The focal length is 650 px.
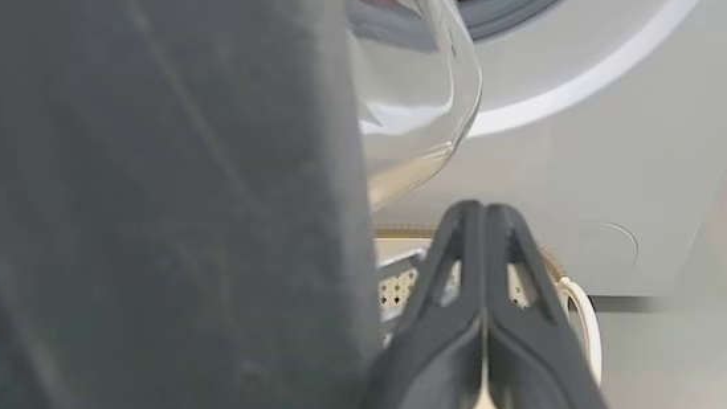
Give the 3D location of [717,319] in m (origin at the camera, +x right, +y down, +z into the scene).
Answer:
(0.387, 0.131, 0.662)

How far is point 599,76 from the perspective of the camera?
48.1cm

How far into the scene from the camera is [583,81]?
488 mm

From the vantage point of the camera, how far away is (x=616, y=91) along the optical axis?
48.3cm

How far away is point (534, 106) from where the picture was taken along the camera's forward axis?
1.661 ft

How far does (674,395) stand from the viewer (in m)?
0.597

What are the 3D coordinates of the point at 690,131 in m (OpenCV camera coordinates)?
(0.273, -0.060, 0.501)

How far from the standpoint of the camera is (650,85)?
1.558 feet

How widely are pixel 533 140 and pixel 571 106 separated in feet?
0.148

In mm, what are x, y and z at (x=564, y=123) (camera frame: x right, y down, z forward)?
(164, -65, 507)

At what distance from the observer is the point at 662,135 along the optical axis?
1.665 ft

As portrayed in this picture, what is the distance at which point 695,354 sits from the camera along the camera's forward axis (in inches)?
24.79

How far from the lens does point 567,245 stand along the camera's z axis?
603 millimetres
